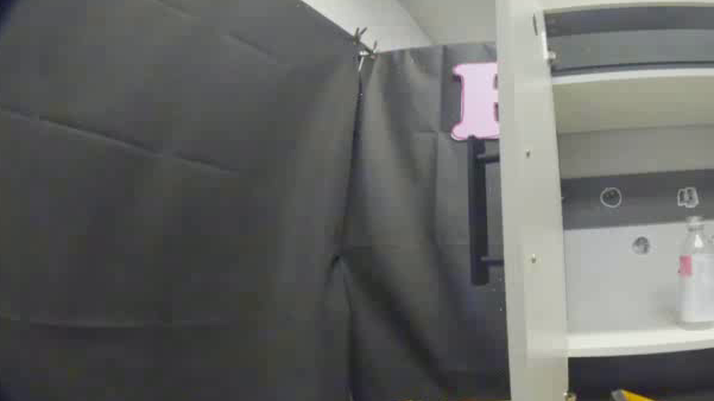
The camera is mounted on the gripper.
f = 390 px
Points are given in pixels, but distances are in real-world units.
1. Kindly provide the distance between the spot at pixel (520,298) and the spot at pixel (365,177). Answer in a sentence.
The actual distance between the spot at pixel (520,298) and the spot at pixel (365,177) is close to 108.9 centimetres.
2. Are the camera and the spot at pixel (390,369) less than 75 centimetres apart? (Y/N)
N
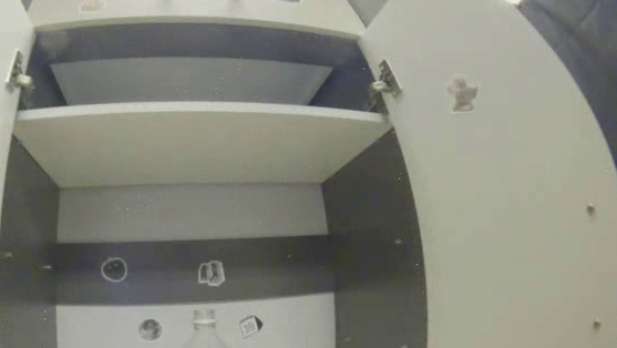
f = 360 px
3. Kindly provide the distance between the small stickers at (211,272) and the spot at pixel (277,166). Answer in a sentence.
The actual distance between the small stickers at (211,272) and the spot at pixel (277,166) is close to 24.9 centimetres.
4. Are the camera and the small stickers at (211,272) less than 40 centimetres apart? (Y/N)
N
